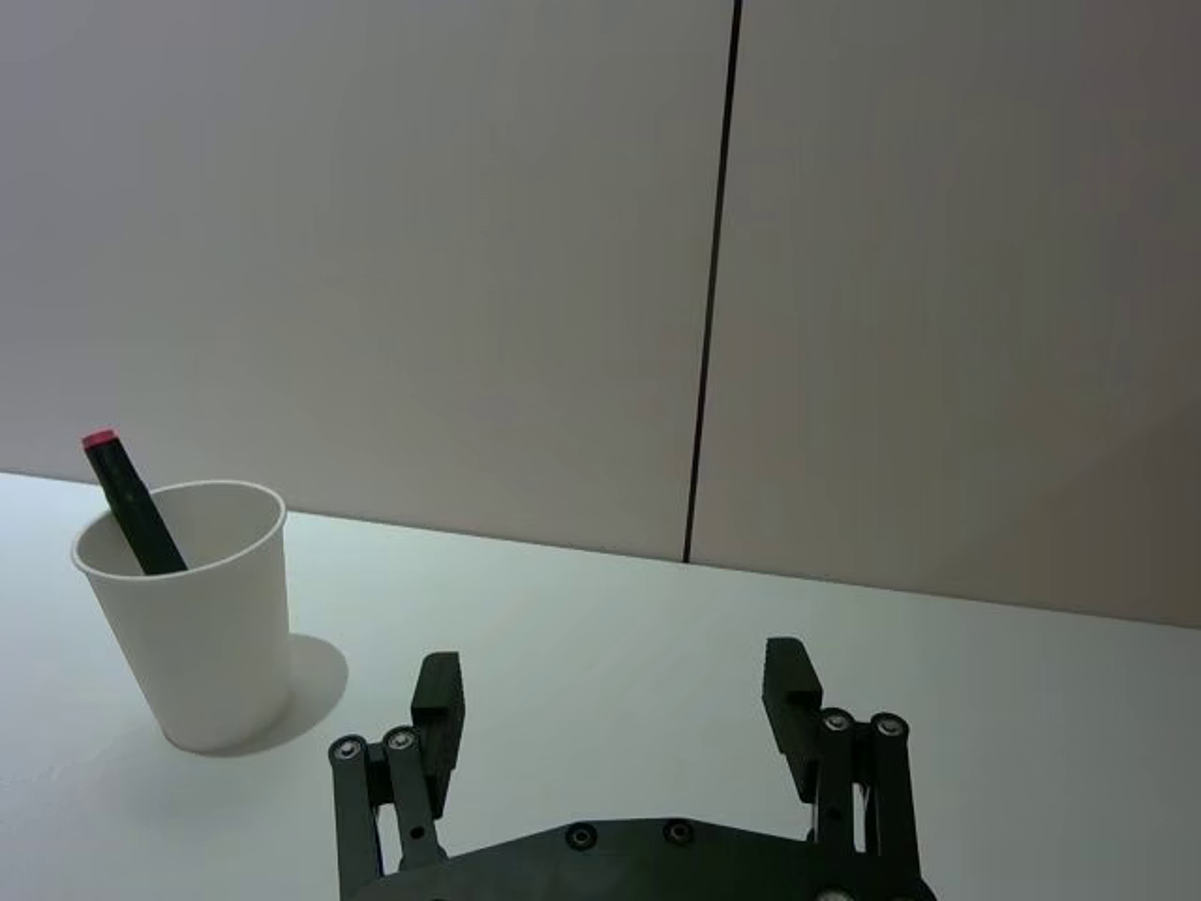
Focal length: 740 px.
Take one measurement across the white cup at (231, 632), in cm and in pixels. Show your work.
True size ≈ 13.1 cm
Opposite edges: (157, 490), (276, 718)
Size in the image = √((276 − 157)² + (718 − 490)²) = 257 px
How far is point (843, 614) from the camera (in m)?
0.478
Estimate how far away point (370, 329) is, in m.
0.499
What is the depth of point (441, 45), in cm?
41.5
